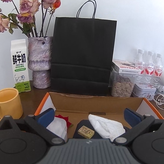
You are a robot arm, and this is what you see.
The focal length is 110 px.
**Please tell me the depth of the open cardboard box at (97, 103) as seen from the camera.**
roughly 0.34 m

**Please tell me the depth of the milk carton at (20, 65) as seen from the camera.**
roughly 0.41 m

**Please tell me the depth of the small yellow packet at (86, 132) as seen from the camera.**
roughly 0.22 m

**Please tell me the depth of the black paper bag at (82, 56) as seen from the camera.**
roughly 0.43 m

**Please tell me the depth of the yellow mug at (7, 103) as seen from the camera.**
roughly 0.25 m

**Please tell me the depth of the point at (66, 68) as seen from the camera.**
roughly 0.45 m

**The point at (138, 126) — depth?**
roughly 0.07 m

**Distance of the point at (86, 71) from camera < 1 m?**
yep

